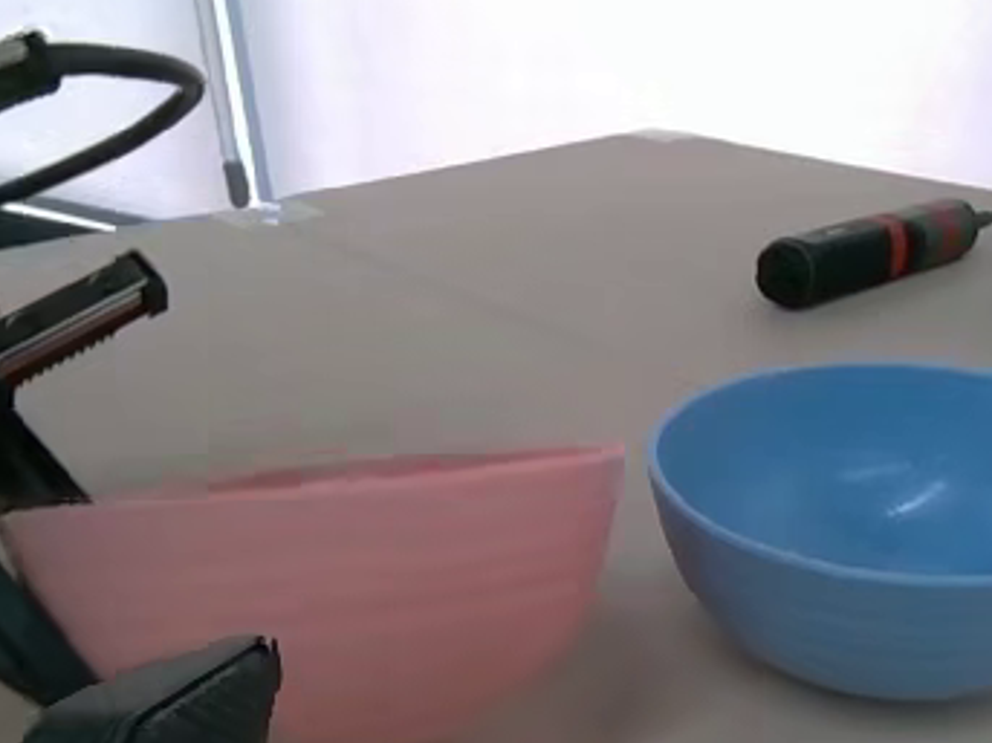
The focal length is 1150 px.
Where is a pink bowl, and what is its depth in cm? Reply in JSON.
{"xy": [420, 588], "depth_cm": 20.9}
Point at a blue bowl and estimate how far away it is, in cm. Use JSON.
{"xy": [889, 530], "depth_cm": 33.6}
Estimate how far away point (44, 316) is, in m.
0.241
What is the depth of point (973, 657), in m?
0.251
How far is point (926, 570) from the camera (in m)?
0.326
